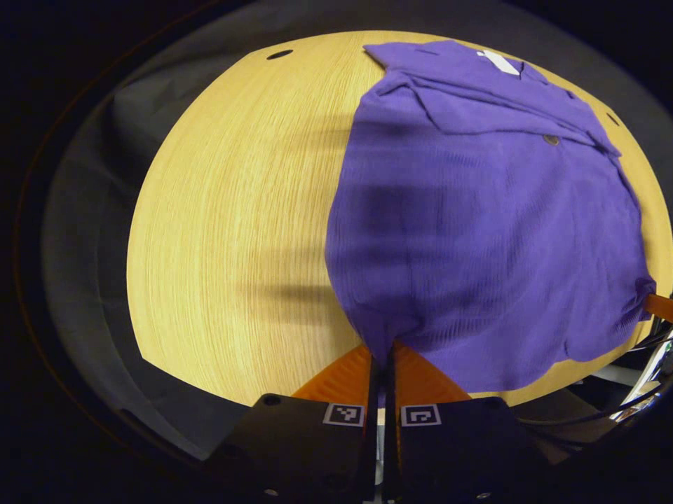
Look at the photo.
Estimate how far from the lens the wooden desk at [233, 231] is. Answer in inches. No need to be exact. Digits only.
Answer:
8
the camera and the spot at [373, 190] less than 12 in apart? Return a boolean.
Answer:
True
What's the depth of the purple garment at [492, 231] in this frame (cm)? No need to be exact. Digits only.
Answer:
15
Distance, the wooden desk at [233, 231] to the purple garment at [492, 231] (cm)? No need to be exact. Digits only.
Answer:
23
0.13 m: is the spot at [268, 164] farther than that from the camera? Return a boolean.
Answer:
True
